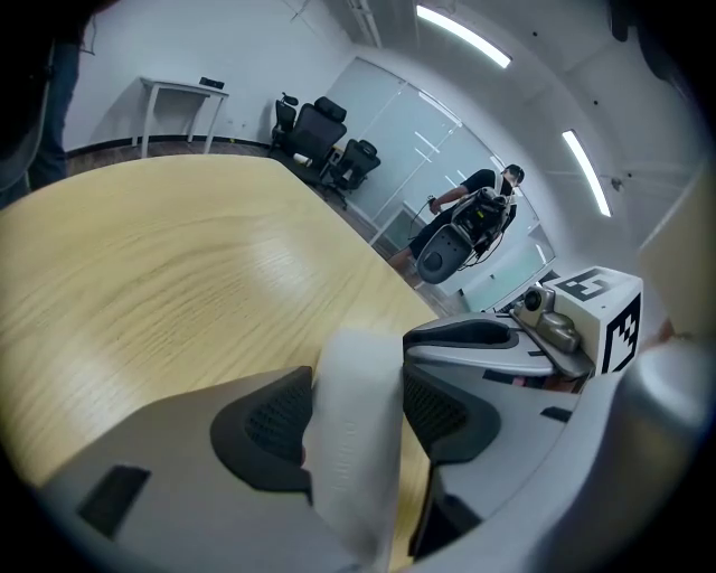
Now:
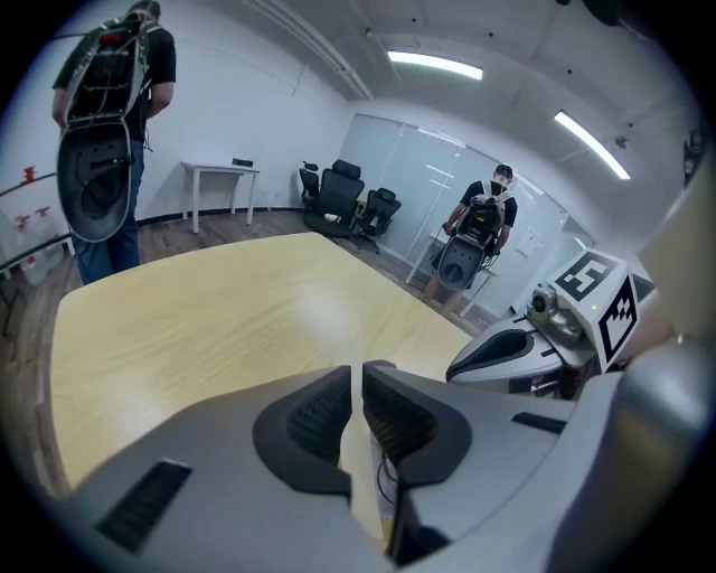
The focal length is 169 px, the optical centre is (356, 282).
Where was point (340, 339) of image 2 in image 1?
[285, 322]
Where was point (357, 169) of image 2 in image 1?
[342, 112]
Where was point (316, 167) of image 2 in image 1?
[295, 101]
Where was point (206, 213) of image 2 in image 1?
[159, 139]
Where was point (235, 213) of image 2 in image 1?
[192, 141]
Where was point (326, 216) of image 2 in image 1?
[295, 156]
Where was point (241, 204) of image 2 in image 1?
[200, 131]
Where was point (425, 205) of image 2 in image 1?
[405, 171]
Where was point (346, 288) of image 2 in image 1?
[304, 237]
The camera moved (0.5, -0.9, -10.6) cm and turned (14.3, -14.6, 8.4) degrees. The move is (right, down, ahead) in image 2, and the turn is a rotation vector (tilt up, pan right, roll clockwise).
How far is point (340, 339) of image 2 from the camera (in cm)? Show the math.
Same point in image 1: (285, 322)
Lens distortion: small
Without the rotation = (285, 322) rotated by (-14.3, 14.6, -8.4) degrees = (337, 373)
Shift in y = 373 - 339 = 34 px
Pixels from centre = 373 - 282 = 91 px
Depth = (focal length * move down - pixels from centre * move ahead) / shift = (169 * (-0.9) - 91 * (-10.6)) / 34 = (-152.1 - (-964.6)) / 34 = 812.5 / 34 = 23.9 cm
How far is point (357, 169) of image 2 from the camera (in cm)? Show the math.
Same point in image 1: (342, 112)
Lens distortion: too large to triangulate
Estimated depth: about 198.2 cm
